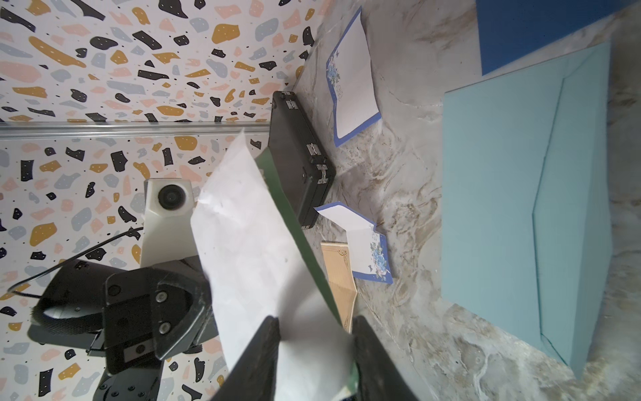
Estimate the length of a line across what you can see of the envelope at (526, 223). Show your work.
Physical span ≈ 22.0 cm
Edge pixels: (526, 68), (526, 342)
Span in the image = 342 − 68 = 274 px
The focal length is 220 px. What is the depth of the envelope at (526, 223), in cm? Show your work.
Distance = focal length × physical span / span in the image = 220 × 22.0 / 274 = 17.7 cm
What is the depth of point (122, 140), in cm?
67.4
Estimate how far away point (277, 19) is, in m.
0.450
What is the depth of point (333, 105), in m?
0.447
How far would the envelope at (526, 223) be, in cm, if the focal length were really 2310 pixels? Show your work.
Distance = focal length × physical span / span in the image = 2310 × 22.0 / 274 = 185.5 cm
